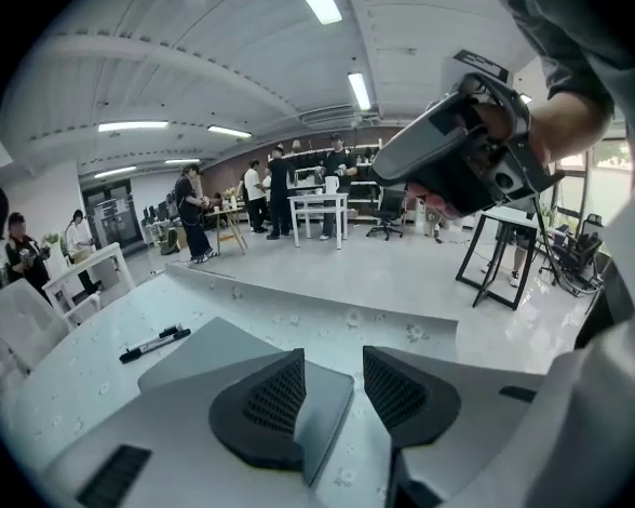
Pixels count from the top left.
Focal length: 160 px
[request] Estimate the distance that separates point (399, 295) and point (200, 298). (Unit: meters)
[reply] 1.37
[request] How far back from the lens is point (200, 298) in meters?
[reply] 0.29
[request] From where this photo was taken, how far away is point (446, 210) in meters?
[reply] 0.13
